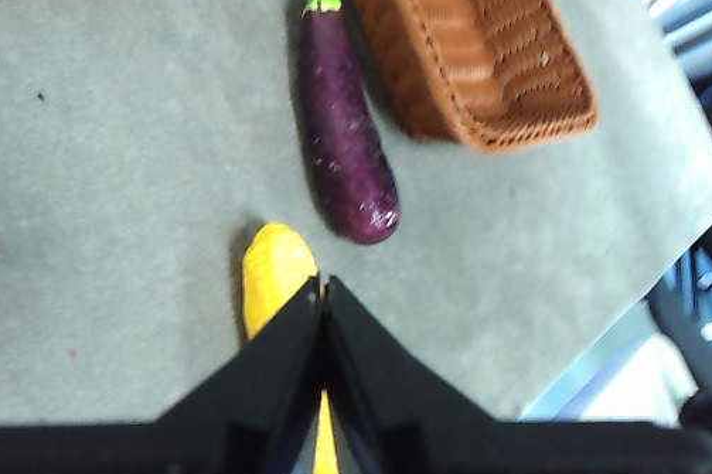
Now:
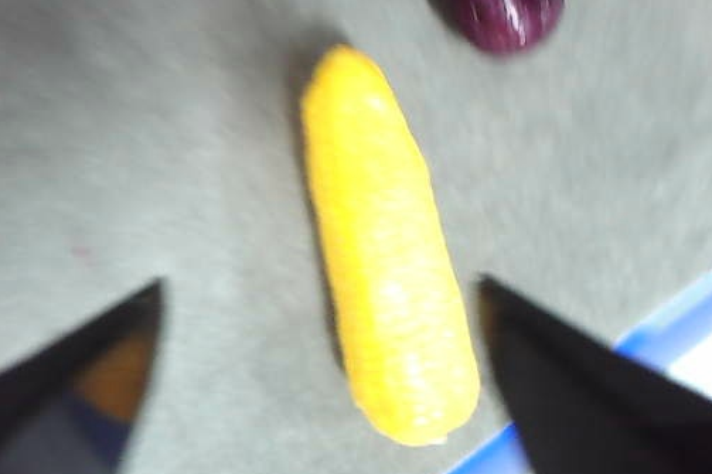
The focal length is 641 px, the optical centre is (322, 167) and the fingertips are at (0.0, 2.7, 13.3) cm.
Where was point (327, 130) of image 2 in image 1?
[266, 266]
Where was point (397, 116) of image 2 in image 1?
[311, 263]
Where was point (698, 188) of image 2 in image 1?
[488, 364]
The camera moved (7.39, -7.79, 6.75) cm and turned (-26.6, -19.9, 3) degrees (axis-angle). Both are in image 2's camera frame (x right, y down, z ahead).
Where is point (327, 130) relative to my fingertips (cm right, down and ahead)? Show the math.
Match in image 1: (266, 266)
Lens distortion: small
Corrected for the turn = (266, 266) rotated by (26.6, 19.9, -3) degrees = (496, -47)
Parallax in y = -47 - 130 = -177 px
Pixels from centre = -47 - 167 = -214 px
Depth = (focal length × move down - pixels from centre × move ahead) / parallax = (641 × (-7.79) - (-214) × 6.75) / (-177) = (-4993.39 - (-1444.5)) / (-177) = -3548.89 / (-177) = 20.1 cm
Right of the camera = (x - centre x) × depth / focal length = (327 - 322) × 20.1 / 641 = 0.2 cm
Down from the camera = (y - centre y) × depth / focal length = (130 - 167) × 20.1 / 641 = -1.2 cm
From the fingertips = (right, down, depth) - fingertips = (0.2, -1.2, 20.1) - (0.0, 2.7, 13.3) = (0.2, -3.9, 6.8) cm
Between the fingers? no
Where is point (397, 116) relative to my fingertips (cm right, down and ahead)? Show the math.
Match in image 1: (311, 263)
Lens distortion: small
Corrected for the turn = (311, 263) rotated by (26.6, 19.9, -3) degrees = (548, -55)
Parallax in y = -55 - 116 = -171 px
Pixels from centre = -55 - 167 = -222 px
Depth = (focal length × move down - pixels from centre × move ahead) / parallax = (641 × (-7.79) - (-222) × 6.75) / (-171) = (-4993.39 - (-1498.5)) / (-171) = -3494.89 / (-171) = 20.4 cm
Right of the camera = (x - centre x) × depth / focal length = (397 - 322) × 20.4 / 641 = 2.4 cm
Down from the camera = (y - centre y) × depth / focal length = (116 - 167) × 20.4 / 641 = -1.6 cm
From the fingertips = (right, down, depth) - fingertips = (2.4, -1.6, 20.4) - (0.0, 2.7, 13.3) = (2.4, -4.3, 7.1) cm
Between the fingers? no
